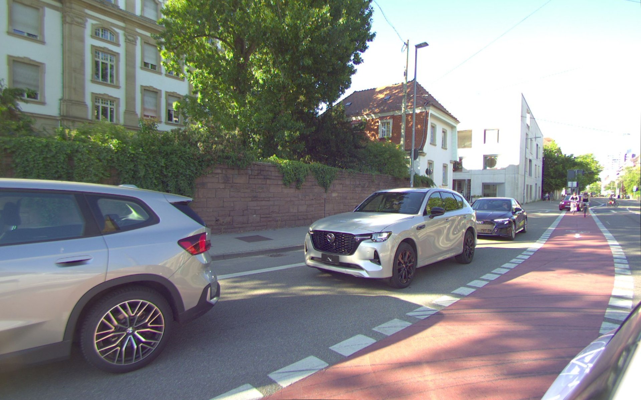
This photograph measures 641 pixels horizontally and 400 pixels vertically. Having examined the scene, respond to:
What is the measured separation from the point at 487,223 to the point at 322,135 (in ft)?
36.6

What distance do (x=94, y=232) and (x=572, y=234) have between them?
1455cm

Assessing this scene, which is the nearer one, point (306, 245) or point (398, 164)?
point (306, 245)

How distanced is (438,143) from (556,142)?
179 ft

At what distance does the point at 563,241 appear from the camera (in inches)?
408

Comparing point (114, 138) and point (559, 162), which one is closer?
point (114, 138)

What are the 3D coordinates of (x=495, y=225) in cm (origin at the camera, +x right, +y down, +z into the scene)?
(593, 95, 1096)

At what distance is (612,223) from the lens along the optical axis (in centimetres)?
1620

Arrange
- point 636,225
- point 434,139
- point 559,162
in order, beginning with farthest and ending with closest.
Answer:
point 559,162 > point 434,139 > point 636,225

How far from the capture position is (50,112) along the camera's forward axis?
2491 centimetres

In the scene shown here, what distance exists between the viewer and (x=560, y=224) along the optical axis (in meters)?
15.7

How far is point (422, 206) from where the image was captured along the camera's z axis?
6.19m

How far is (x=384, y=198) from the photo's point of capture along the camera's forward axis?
7727 millimetres

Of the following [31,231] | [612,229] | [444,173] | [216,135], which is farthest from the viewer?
[444,173]

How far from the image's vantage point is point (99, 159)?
8643 millimetres

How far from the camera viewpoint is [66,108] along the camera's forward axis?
2506 cm

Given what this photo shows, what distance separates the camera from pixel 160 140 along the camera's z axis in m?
9.94

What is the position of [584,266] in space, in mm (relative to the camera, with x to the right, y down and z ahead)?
(5661, 1426, 7002)

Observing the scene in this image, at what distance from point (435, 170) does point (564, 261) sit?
2173 centimetres

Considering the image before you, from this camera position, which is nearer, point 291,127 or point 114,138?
point 114,138

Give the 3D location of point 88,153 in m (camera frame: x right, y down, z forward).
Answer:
(-5.80, -1.05, 8.44)

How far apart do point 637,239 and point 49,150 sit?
1728 centimetres

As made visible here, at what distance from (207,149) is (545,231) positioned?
42.0 ft
